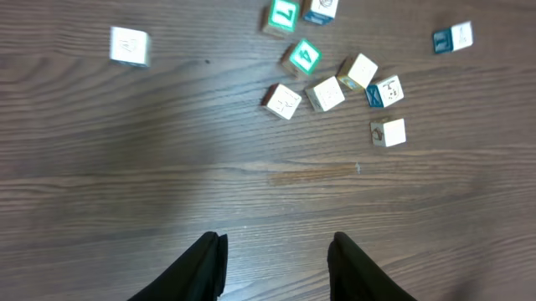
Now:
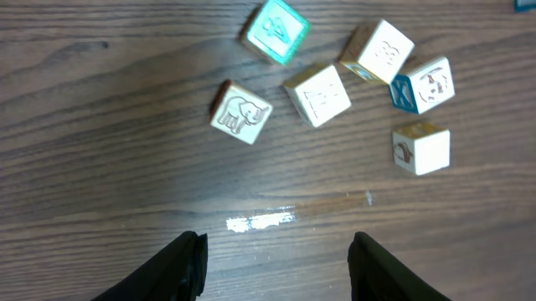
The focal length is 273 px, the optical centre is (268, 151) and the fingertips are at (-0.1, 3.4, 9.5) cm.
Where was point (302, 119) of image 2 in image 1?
[315, 110]
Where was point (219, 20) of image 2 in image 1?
[269, 51]
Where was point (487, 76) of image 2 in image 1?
[425, 91]
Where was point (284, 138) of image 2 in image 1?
[304, 123]
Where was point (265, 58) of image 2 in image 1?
[295, 73]
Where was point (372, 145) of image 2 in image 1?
[358, 131]
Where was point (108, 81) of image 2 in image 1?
[206, 82]
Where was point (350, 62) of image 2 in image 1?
[343, 76]
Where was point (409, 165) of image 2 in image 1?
[381, 141]
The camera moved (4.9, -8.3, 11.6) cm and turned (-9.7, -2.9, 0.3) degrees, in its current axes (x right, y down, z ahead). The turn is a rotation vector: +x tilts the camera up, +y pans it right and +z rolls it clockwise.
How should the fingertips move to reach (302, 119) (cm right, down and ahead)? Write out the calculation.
Match in image 1: (315, 110)
Lens distortion: small
Corrected for the turn = (315, 110) rotated by (9.7, 2.9, -0.3) degrees = (331, 60)
Parallax in y = 60 − 119 = -59 px
Pixels from centre = 60 − 151 = -91 px
Depth = (focal length × move down − pixels from centre × move ahead) ÷ parallax = (273 × (-8.3) − (-91) × 11.6) ÷ (-59) = (-2265.9 − (-1055.6)) ÷ (-59) = -1210.3 ÷ (-59) = 20.5 cm
Right of the camera = (x − centre x) × depth ÷ focal length = (302 − 268) × 20.5 ÷ 273 = 2.6 cm
Down from the camera = (y − centre y) × depth ÷ focal length = (119 − 151) × 20.5 ÷ 273 = -2.4 cm
From the fingertips = (right, down, depth) − fingertips = (2.6, -2.4, 20.5) − (-0.1, 3.4, 9.5) = (2.7, -5.8, 11.0) cm
Is that point where the fingertips would close? no
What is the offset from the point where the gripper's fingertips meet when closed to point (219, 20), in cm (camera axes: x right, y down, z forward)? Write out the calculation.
Match in image 1: (269, 51)
Lens distortion: small
Corrected for the turn = (269, 51) rotated by (9.7, 2.9, -0.3) degrees = (283, -6)
Parallax in x = 283 − 219 = 64 px
Pixels from centre = 283 − 268 = 15 px
Depth = (focal length × move right − pixels from centre × move ahead) ÷ parallax = (273 × 4.9 − 15 × 11.6) ÷ 64 = (1337.7 − 174) ÷ 64 = 1163.7 ÷ 64 = 18.2 cm
Right of the camera = (x − centre x) × depth ÷ focal length = (219 − 268) × 18.2 ÷ 273 = -3.3 cm
Down from the camera = (y − centre y) × depth ÷ focal length = (20 − 151) × 18.2 ÷ 273 = -8.7 cm
From the fingertips = (right, down, depth) − fingertips = (-3.3, -8.7, 18.2) − (-0.1, 3.4, 9.5) = (-3.2, -12.1, 8.7) cm
Is that point where the fingertips would close? no
